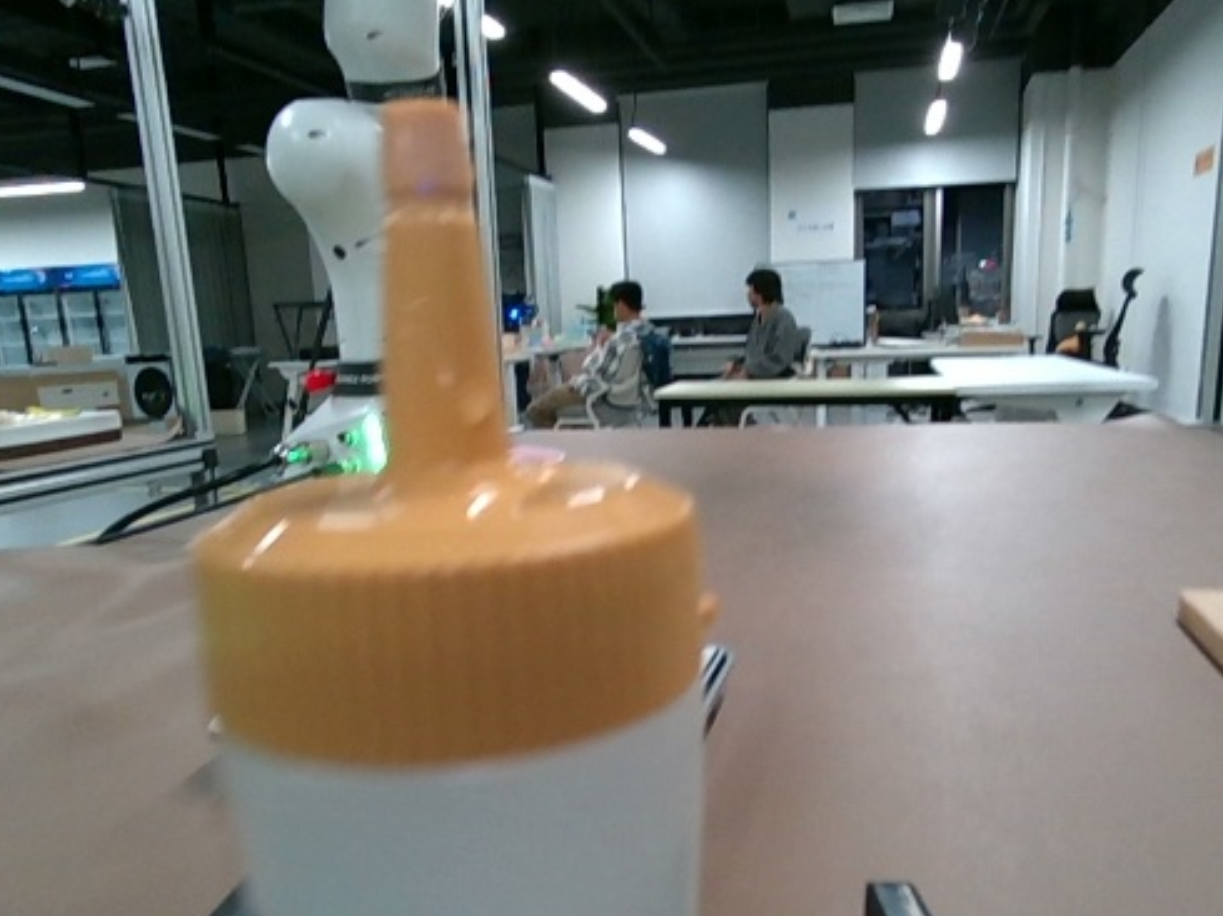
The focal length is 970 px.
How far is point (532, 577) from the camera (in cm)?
7.6
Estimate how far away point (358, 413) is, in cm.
100.1
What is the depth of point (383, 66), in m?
0.834
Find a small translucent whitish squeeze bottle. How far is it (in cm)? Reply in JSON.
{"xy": [455, 642], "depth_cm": 7.5}
